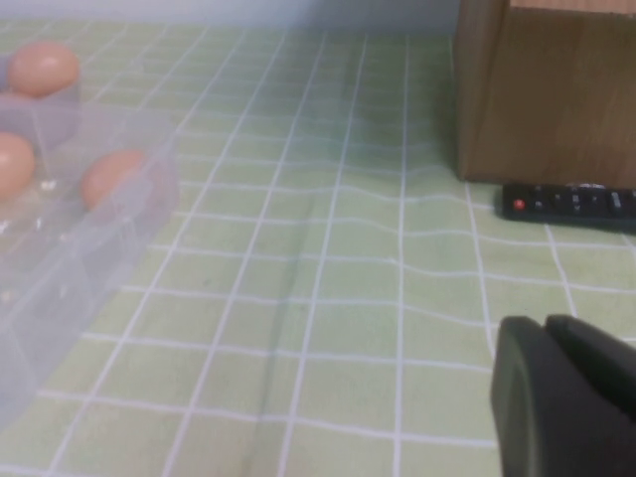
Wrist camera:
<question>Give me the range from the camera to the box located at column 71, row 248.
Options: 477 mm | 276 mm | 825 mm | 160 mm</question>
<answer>276 mm</answer>
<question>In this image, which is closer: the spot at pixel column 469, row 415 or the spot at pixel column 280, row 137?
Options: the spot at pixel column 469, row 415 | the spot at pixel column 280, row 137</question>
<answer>the spot at pixel column 469, row 415</answer>
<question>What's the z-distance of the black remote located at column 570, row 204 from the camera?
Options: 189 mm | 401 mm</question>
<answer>401 mm</answer>
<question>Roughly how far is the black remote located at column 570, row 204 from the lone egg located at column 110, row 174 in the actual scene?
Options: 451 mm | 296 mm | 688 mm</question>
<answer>296 mm</answer>
